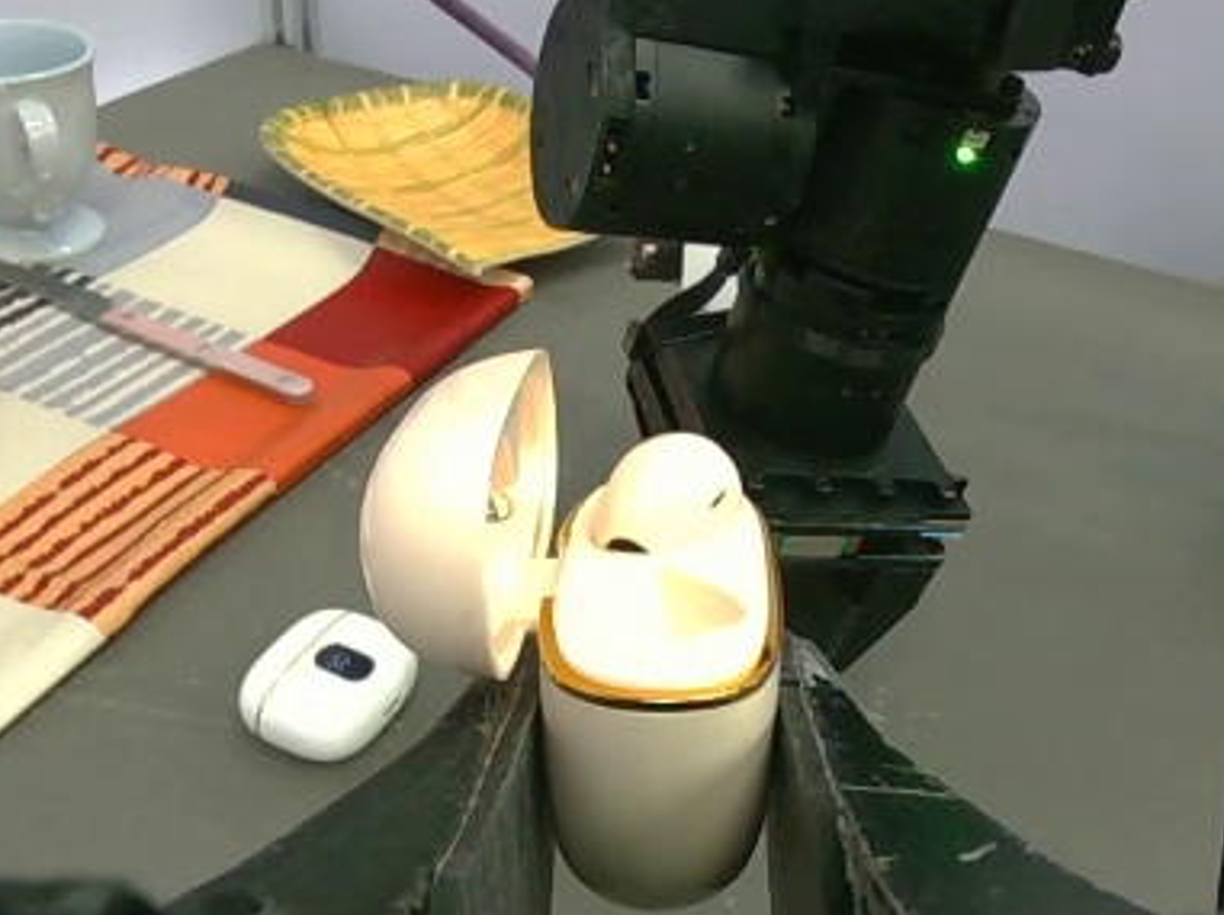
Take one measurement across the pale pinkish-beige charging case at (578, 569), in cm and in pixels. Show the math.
Real span ≈ 5.0 cm
Endpoints: (438, 386), (764, 812)
Span in pixels = sqrt((764 - 438)^2 + (812 - 386)^2) = 536 px
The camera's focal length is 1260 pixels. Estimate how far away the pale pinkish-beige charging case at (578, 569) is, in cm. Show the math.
Depth = focal length * real span / span in pixels = 1260 * 5.0 / 536 = 11.8 cm
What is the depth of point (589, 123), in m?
0.274
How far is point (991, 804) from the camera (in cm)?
39.6
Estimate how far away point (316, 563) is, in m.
0.458
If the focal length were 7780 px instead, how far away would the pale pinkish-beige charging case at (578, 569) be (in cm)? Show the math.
Depth = focal length * real span / span in pixels = 7780 * 5.0 / 536 = 72.6 cm
